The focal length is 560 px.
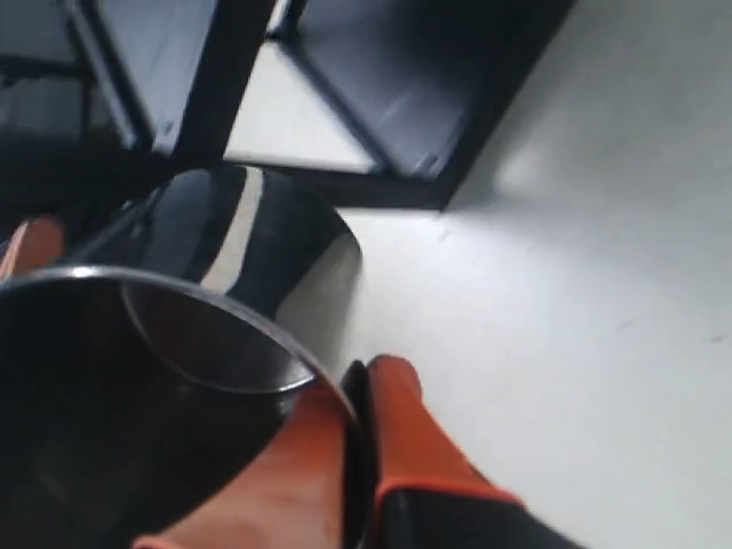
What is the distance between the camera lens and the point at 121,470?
137 mm

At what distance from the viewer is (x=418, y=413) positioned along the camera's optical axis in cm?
9.1

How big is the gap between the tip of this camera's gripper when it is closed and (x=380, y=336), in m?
0.316

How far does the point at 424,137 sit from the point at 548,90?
85 millimetres

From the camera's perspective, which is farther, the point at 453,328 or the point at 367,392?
the point at 453,328

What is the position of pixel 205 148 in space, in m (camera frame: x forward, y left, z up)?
(0.197, 0.056, 0.036)

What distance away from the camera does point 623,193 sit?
0.280 m

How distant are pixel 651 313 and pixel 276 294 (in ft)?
0.771

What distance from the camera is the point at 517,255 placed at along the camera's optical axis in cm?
33.1

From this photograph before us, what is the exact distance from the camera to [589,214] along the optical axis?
294 millimetres

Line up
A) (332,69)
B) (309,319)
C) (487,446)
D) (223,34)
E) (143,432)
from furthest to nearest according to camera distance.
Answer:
1. (332,69)
2. (487,446)
3. (223,34)
4. (143,432)
5. (309,319)

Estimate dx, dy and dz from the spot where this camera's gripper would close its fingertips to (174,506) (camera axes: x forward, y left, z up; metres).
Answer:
(0.018, 0.046, -0.030)

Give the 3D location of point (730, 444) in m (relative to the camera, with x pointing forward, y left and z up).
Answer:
(0.245, -0.158, -0.083)

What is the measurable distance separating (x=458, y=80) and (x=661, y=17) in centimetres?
11.6

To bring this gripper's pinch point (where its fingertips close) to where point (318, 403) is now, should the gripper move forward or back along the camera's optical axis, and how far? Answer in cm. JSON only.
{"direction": "back", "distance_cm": 2.6}

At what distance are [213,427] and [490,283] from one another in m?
0.229

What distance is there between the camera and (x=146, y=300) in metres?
0.149

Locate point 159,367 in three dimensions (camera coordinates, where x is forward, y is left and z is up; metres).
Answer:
(0.155, 0.056, -0.032)

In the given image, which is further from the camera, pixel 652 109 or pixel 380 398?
pixel 652 109

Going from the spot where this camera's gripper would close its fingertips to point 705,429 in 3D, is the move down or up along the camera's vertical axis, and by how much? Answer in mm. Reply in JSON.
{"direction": "down", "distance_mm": 47}

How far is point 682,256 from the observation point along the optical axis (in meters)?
0.259

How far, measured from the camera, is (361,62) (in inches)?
16.58

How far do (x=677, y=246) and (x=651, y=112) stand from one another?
0.064 m

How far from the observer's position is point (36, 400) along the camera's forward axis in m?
0.123

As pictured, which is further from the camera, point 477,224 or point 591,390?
point 477,224

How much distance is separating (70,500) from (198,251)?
2.99 inches

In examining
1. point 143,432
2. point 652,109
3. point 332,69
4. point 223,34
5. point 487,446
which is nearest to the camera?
point 143,432
